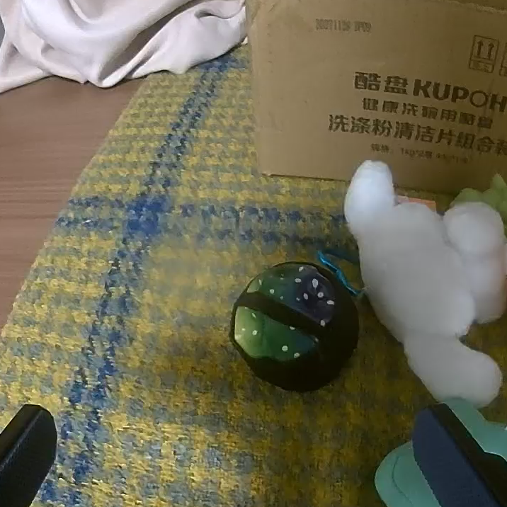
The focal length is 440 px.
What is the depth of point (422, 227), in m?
0.215
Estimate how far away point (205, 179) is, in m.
0.338
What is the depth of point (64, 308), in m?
0.274
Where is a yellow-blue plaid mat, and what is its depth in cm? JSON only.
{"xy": [168, 299], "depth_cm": 27.0}
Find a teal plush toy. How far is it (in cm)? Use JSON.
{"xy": [402, 490], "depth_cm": 16.6}
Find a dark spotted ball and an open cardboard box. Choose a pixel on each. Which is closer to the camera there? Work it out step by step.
Dark spotted ball: pixel (297, 327), depth: about 18.8 cm
Open cardboard box: pixel (417, 86), depth: about 23.6 cm
Compare the depths: 18.8 < 23.6
Closer to the camera: dark spotted ball
